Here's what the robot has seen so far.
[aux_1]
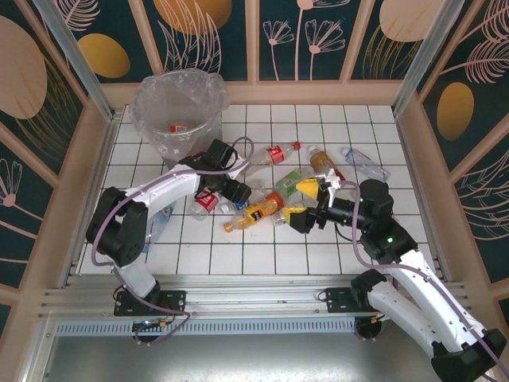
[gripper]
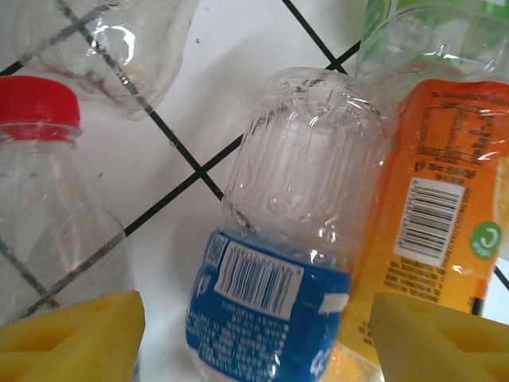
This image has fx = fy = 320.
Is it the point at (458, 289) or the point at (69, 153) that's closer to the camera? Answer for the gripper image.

the point at (458, 289)

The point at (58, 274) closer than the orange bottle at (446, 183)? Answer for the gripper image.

no

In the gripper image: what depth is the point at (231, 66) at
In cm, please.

17.3 cm

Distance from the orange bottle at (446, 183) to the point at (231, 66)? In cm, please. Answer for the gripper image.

12.1 cm

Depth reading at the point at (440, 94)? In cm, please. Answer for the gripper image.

13.4 cm

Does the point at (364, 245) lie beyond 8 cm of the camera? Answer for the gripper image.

yes

